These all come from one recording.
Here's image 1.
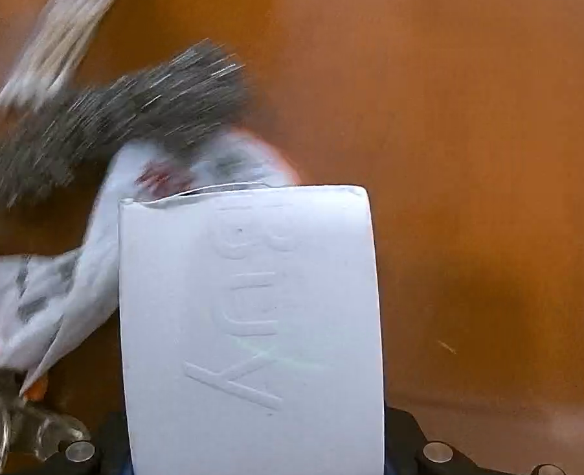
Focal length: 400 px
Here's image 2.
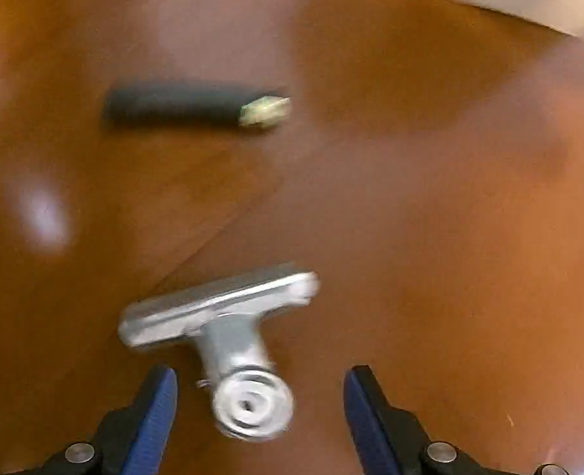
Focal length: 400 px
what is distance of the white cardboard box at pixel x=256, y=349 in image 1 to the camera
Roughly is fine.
around 9 cm
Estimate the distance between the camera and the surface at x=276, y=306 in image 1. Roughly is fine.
around 9 cm
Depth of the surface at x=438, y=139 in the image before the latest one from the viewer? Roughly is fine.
around 20 cm
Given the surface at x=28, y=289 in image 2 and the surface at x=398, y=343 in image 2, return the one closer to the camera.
the surface at x=28, y=289 in image 2
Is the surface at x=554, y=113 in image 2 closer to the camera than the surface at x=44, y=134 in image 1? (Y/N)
N
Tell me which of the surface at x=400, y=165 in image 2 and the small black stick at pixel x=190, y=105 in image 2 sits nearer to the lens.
the small black stick at pixel x=190, y=105 in image 2
